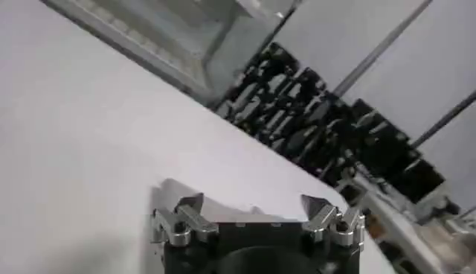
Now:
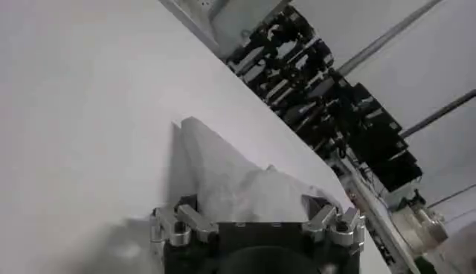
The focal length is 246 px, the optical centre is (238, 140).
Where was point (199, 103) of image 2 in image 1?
[184, 157]
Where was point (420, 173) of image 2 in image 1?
[441, 181]
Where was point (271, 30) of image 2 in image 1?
[260, 67]
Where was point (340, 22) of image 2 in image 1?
[327, 47]
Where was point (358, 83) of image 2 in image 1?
[358, 99]
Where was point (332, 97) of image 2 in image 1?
[330, 119]
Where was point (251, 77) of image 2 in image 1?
[247, 112]
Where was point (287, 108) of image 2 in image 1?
[290, 134]
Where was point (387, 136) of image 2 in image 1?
[396, 148]
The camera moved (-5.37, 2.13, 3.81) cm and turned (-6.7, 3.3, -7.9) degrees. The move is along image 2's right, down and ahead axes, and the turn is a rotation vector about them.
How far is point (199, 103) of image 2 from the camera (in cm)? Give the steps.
In image 1: (184, 157)
Lens distortion: small
Corrected for the turn = (184, 157) rotated by (6.7, -3.3, 7.9) degrees = (169, 120)
Disparity in x = 169 - 199 = -30 px
Pixels from centre = 169 - 238 = -69 px
Depth = (focal length * move right - pixels from centre * move ahead) / disparity = (246 * (-5.37) - (-69) * 3.81) / (-30) = (-1321.02 - (-262.89)) / (-30) = -1058.13 / (-30) = 35.3 cm
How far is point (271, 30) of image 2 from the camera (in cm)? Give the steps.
In image 1: (260, 67)
Lens distortion: small
Corrected for the turn = (260, 67) rotated by (6.7, -3.3, 7.9) degrees = (259, 38)
Disparity in x = 259 - 271 = -12 px
Pixels from centre = 259 - 238 = 21 px
Depth = (focal length * move right - pixels from centre * move ahead) / disparity = (246 * (-5.37) - 21 * 3.81) / (-12) = (-1321.02 - 80.01) / (-12) = -1401.03 / (-12) = 116.8 cm
